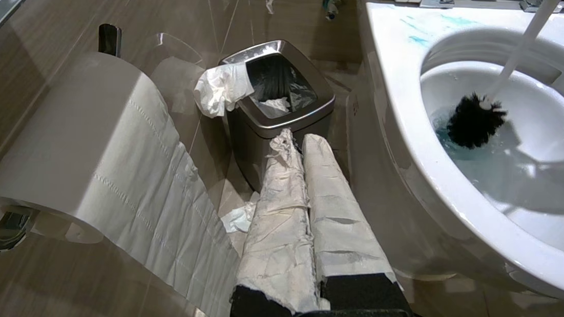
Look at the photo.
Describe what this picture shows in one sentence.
A gripper with paper-wrapped fingers points toward a bin in a bathroom, with a large roll of toilet paper on the left and a toilet with a brush in its bowl on the right.
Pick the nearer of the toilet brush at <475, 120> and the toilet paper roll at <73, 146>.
The toilet paper roll.
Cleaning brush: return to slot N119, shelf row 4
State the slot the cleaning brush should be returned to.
Slot N119
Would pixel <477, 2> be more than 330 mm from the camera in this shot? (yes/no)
Yes.
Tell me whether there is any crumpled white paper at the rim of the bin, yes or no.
Yes, there is.
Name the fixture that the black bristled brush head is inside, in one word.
Toilet
